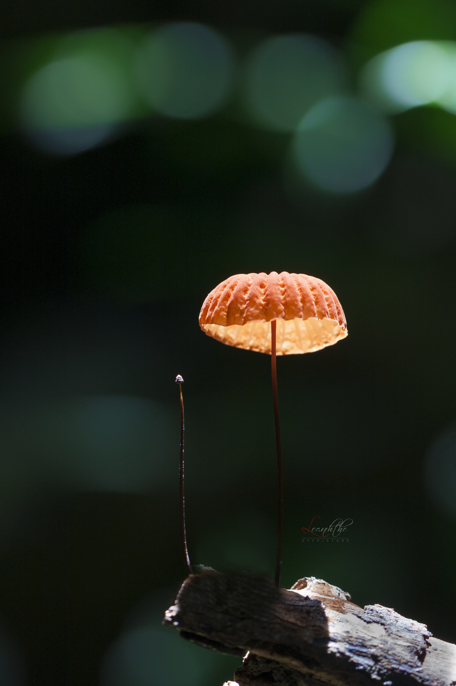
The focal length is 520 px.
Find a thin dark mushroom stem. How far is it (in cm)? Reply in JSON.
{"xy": [279, 451], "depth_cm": 6.9}
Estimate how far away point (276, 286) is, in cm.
6.7
